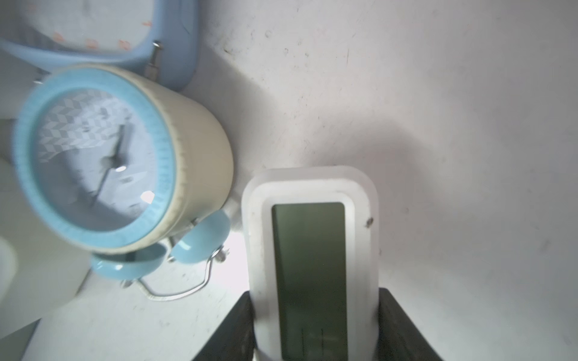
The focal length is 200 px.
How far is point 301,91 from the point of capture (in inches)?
5.43

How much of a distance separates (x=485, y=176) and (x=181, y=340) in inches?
9.75

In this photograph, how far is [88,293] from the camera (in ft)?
0.51

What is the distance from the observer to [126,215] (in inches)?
3.85

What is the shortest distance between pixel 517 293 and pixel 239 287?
0.20 metres

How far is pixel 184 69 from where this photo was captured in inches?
5.02

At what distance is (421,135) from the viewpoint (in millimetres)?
138

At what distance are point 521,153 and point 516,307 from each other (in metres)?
0.10

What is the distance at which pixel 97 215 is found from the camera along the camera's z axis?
98 mm

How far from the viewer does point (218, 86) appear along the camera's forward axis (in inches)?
5.46

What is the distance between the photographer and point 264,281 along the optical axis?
75 millimetres

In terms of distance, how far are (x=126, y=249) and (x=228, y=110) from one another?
3.74 inches

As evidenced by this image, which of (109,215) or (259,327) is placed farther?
(109,215)

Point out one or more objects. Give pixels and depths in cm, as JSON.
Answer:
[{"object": "white digital alarm clock", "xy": [309, 188], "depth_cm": 6.9}]

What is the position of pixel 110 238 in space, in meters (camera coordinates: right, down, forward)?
(-0.087, 0.023, 0.094)

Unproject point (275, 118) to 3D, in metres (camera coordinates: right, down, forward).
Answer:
(-0.014, -0.043, 0.139)

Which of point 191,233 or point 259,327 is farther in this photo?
point 191,233

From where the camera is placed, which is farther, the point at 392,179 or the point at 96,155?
the point at 392,179
